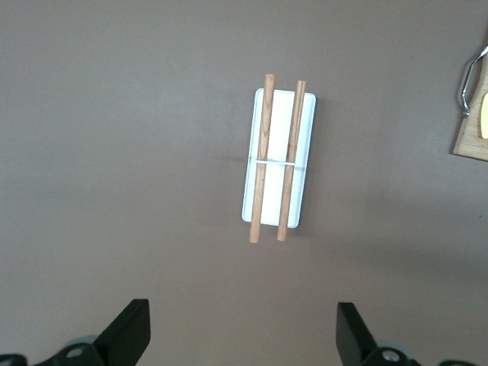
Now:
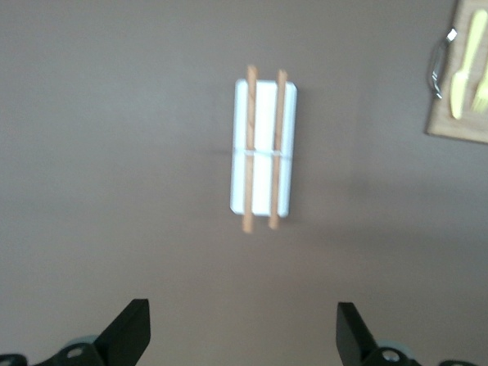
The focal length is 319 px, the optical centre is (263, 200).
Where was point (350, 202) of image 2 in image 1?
[364, 219]
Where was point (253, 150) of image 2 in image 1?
[265, 159]
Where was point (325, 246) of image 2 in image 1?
[335, 263]
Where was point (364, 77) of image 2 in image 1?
[388, 90]
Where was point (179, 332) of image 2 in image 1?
[180, 338]
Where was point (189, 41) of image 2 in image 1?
[211, 45]
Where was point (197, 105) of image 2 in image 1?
[214, 110]
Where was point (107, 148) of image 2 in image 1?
[123, 147]
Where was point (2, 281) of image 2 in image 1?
[15, 270]
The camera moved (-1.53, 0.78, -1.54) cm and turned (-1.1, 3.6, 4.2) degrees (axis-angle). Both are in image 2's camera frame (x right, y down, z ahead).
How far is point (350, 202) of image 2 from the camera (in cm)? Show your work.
Match in image 1: (364, 219)
Lens distortion: small
Corrected for the turn = (364, 219) rotated by (1.1, -3.6, -4.2) degrees = (343, 206)
Parallax in x = 343 − 350 = -7 px, too small to triangulate
Estimated depth ≈ 60.4 cm
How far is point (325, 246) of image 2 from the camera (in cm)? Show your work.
Match in image 1: (335, 263)
Lens distortion: small
Corrected for the turn = (335, 263) rotated by (1.1, -3.6, -4.2) degrees = (318, 251)
Parallax in x = 318 − 325 = -7 px, too small to triangulate
Estimated depth ≈ 62.1 cm
